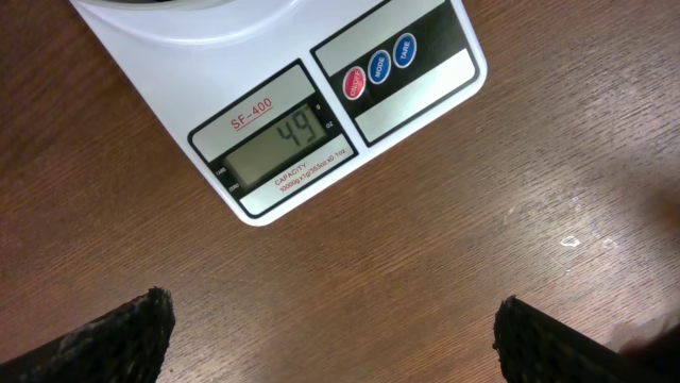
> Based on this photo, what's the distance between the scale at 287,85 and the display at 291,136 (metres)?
I'd say 0.025 m.
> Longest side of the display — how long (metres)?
0.051 m or so.
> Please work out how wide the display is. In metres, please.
Roughly 0.019 m.
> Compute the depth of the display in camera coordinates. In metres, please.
I'd say 0.175 m.
